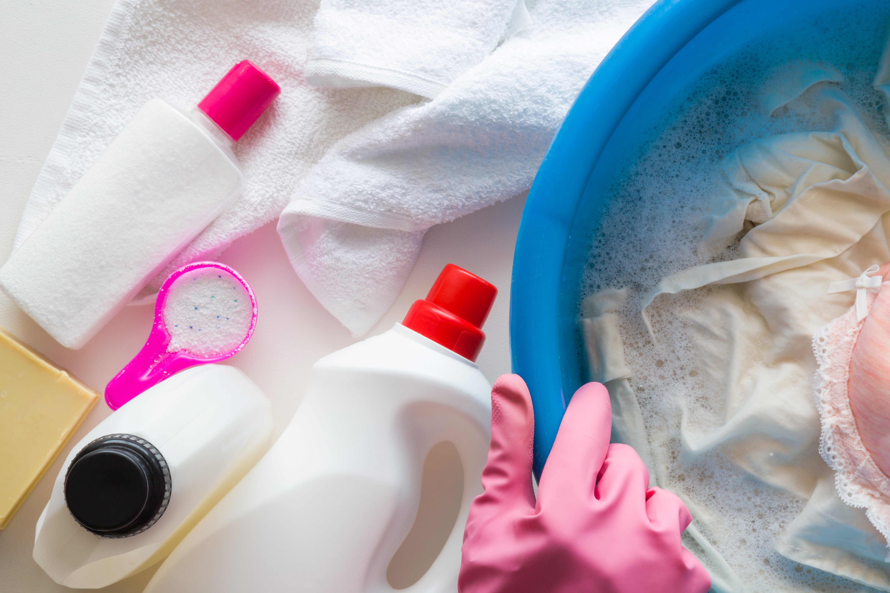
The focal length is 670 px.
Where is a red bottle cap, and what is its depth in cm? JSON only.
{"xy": [454, 311], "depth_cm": 31.4}
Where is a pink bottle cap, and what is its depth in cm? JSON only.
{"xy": [239, 99], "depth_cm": 34.3}
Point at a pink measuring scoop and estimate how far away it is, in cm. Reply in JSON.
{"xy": [158, 345], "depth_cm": 35.6}
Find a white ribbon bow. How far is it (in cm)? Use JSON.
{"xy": [860, 288], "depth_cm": 33.5}
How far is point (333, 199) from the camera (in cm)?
35.4
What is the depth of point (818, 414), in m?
0.336
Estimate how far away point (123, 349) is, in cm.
37.9
